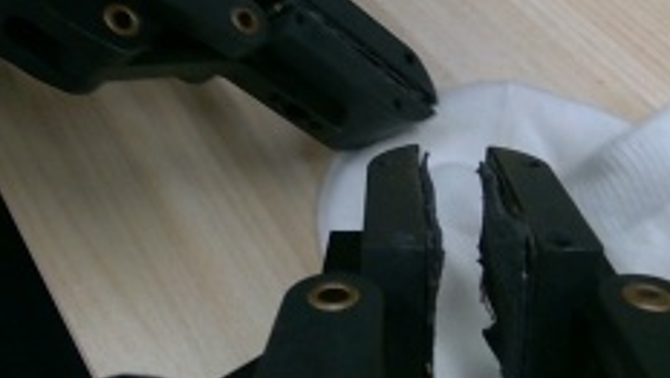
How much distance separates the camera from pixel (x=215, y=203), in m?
0.152 meters
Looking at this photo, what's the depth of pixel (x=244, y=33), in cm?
10.8 centimeters
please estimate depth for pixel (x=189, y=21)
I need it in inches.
4.0 inches
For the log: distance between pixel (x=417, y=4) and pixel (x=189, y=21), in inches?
3.3 inches
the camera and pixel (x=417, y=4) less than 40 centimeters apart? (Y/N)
Y
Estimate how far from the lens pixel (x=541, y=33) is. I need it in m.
0.158 meters
